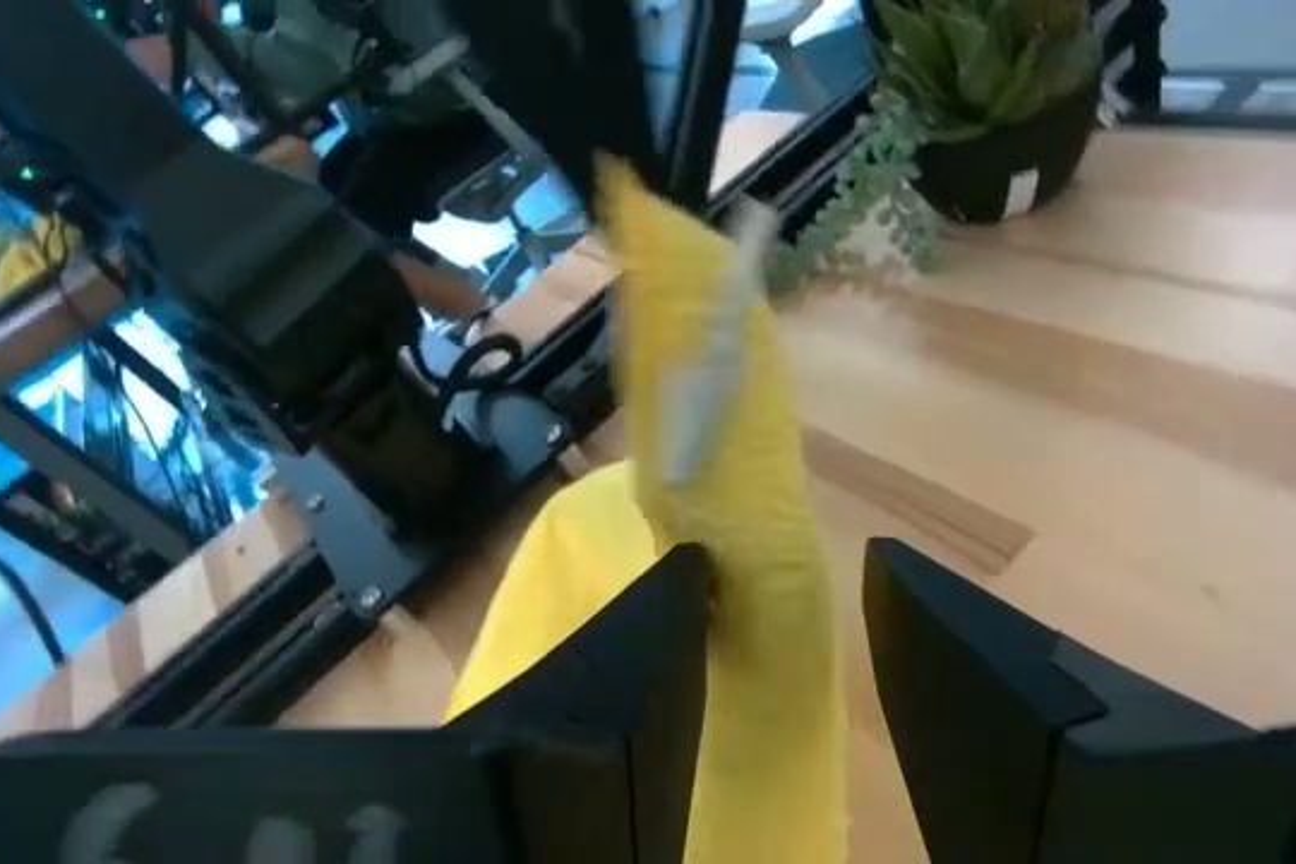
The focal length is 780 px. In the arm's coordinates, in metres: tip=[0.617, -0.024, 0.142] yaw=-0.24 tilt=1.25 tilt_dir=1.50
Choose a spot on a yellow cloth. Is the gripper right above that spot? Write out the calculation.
Yellow cloth: pixel (714, 481)
Going straight down, the gripper lands at: (779, 575)
Offset right in the picture ≈ -0.002 m
Offset up in the picture ≈ 0.005 m
Picture right, in the arm's axes = (cos(yaw), sin(yaw)) = (cos(-0.24), sin(-0.24)) = (0.971, -0.238)
Picture up, in the arm's axes = (-sin(yaw), cos(yaw)) = (0.238, 0.971)
Move = offset right × picture right + offset up × picture up = -0.002 × (0.971, -0.238) + 0.005 × (0.238, 0.971) = (-0.001, 0.005) m
New position = tip + move = (0.617, -0.024) + (-0.001, 0.005) = (0.616, -0.019) m
Length of the move = √((-0.001)² + 0.005²) = 0.005 m
Lined up (within 0.02 m)? 0.005 < 0.02, so yes
